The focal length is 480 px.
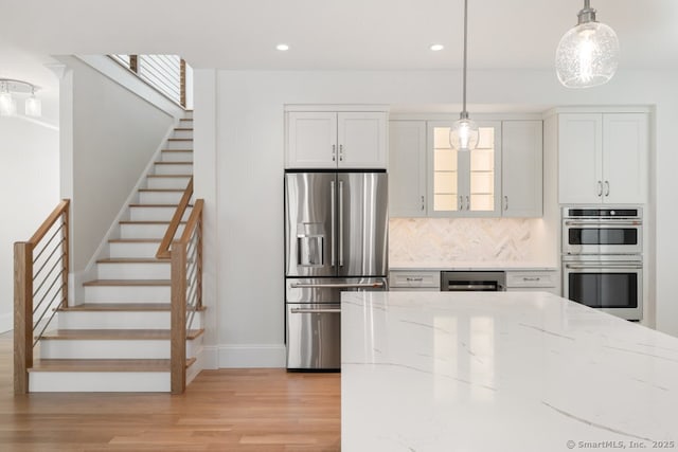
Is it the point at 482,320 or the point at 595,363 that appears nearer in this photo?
the point at 595,363

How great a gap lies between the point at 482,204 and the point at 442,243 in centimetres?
60

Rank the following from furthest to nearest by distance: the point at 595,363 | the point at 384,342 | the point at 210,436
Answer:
the point at 210,436 > the point at 384,342 > the point at 595,363

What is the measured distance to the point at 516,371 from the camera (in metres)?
1.28

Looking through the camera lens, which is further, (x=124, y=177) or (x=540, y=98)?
(x=124, y=177)

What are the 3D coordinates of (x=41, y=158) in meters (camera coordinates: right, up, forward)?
(-3.81, 0.87, 6.21)

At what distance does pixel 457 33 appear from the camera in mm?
3553

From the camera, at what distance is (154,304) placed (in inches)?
173

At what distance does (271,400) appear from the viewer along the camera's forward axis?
356 cm

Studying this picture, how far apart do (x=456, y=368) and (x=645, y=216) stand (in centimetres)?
413

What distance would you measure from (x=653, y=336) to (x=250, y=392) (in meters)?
2.86

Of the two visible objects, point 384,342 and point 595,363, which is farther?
point 384,342

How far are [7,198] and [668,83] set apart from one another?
7100mm

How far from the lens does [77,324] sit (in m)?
4.14

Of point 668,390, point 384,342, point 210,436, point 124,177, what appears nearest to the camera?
point 668,390

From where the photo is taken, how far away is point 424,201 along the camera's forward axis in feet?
15.9

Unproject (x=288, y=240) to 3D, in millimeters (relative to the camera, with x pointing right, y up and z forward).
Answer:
(-442, -130, 4254)

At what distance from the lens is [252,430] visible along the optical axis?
304 centimetres

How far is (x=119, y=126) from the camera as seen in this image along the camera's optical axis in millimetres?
5207

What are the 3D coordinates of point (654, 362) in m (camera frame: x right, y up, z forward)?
(0.89, -0.39, 1.37)

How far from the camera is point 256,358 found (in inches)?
175

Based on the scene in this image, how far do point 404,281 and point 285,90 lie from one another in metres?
2.07

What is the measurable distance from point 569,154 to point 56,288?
5.94m
